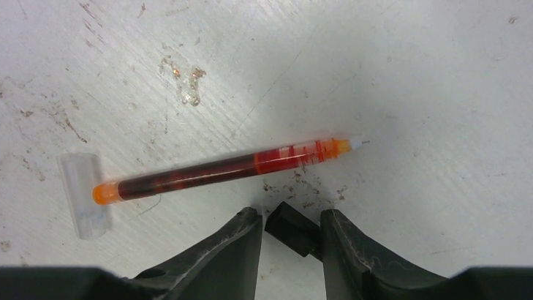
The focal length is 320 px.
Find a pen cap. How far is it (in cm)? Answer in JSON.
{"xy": [80, 170], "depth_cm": 13.8}
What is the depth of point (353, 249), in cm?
9.3
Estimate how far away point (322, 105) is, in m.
0.13
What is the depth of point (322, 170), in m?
0.14
